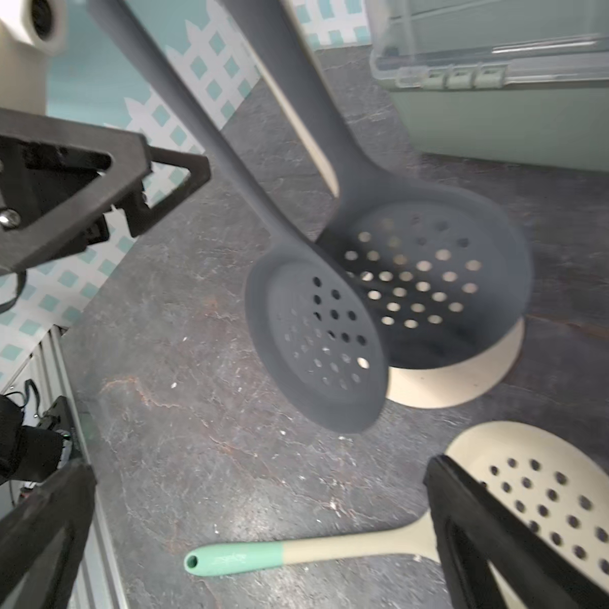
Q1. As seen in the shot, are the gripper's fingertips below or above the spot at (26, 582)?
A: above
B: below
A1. A

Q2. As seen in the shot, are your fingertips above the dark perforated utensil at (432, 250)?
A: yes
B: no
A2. B

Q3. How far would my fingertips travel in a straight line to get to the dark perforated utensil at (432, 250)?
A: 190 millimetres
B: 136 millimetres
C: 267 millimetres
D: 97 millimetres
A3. B

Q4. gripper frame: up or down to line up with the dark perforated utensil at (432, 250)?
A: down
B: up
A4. B

